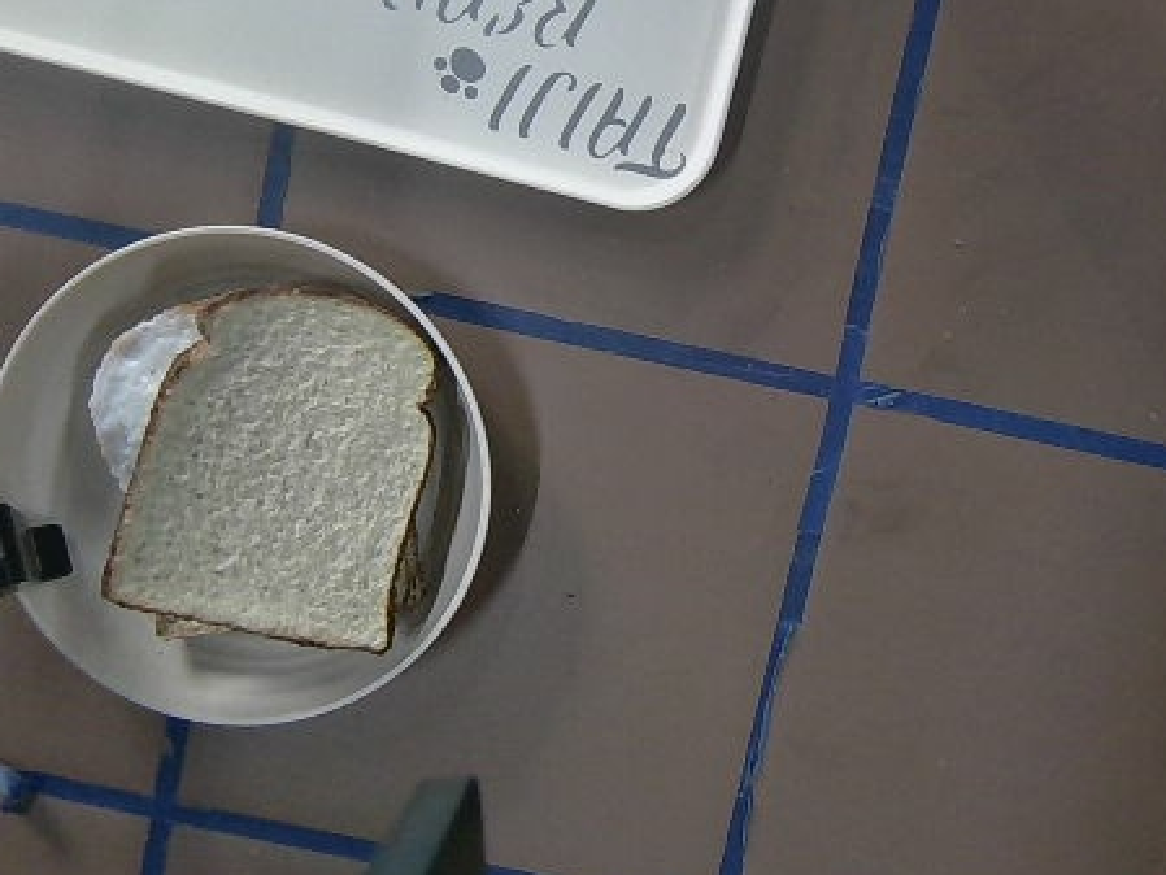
Is the bread located at (x=289, y=442) small enough across to fit a 20 cm opening? Yep
